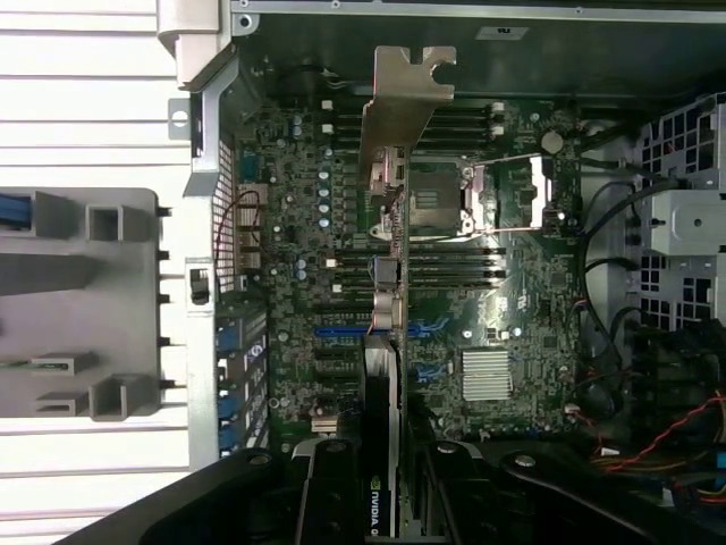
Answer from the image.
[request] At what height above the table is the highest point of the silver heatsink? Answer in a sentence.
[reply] Its top is 22 mm up.
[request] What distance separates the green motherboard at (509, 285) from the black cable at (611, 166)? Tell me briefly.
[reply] 152 mm or so.
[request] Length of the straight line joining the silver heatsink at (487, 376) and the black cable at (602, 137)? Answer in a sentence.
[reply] It's about 247 mm.
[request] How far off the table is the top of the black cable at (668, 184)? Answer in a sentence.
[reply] Its top is 87 mm up.
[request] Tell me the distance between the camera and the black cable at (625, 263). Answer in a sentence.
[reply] I'd say 417 mm.
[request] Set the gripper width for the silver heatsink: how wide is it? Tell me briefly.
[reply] 42 mm or so.
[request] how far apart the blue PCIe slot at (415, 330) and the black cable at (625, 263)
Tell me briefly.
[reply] About 211 mm apart.
